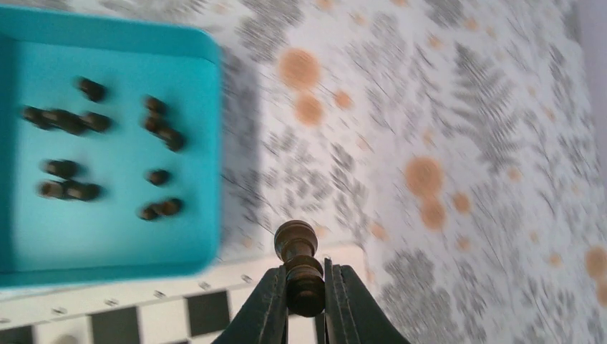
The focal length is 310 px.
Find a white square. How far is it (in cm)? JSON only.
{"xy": [163, 318], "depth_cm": 26.1}
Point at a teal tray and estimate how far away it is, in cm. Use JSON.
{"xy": [72, 241], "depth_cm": 24.7}
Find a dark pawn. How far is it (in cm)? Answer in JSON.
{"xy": [94, 89], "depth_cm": 24.4}
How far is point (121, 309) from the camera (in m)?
0.253
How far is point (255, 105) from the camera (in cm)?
29.2
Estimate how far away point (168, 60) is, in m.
0.273
